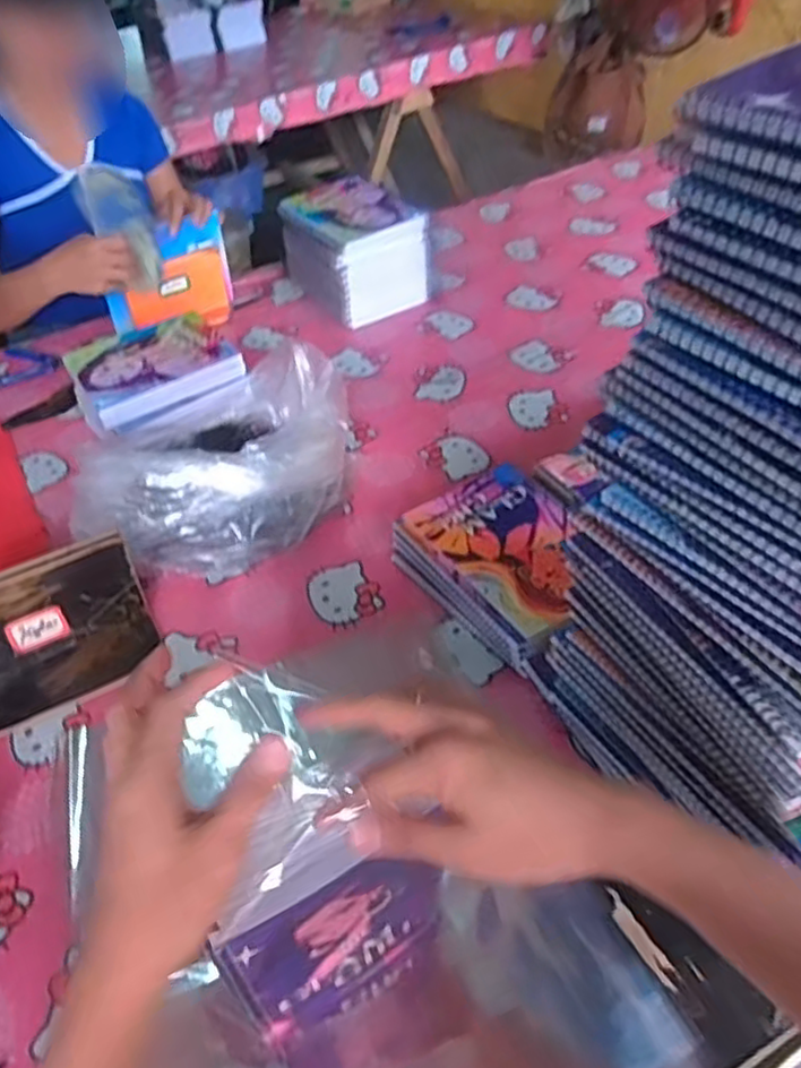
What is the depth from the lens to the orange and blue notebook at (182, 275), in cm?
116.6
